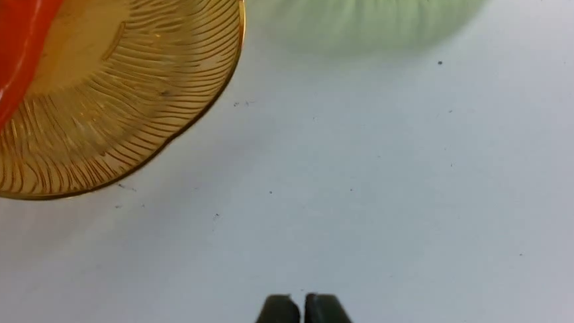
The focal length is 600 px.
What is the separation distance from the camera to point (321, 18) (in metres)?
0.39

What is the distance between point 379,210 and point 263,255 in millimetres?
77

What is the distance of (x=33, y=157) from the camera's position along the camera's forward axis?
33.7 cm

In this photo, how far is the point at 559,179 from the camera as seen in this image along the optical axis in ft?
1.28

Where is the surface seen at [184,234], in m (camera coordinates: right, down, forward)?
(-0.060, 0.043, 0.351)

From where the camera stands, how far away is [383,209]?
370mm

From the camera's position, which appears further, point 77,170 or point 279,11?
point 279,11

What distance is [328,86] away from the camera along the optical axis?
0.38 metres

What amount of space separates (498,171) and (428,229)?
0.06 meters

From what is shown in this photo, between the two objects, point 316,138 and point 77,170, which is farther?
point 316,138

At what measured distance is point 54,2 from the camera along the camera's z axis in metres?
0.34

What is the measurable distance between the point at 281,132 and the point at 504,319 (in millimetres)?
181

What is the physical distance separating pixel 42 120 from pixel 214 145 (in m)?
0.10

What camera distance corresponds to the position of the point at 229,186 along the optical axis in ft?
1.18

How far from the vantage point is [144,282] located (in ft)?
1.13

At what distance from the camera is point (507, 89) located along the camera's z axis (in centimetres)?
39.6

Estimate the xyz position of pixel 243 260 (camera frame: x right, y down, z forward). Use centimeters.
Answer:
(-2.6, 5.9, 35.3)

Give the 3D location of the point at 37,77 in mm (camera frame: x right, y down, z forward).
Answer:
(-146, -49, 354)

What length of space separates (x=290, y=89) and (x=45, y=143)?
14.8 cm

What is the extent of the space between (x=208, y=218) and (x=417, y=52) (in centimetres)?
17.2
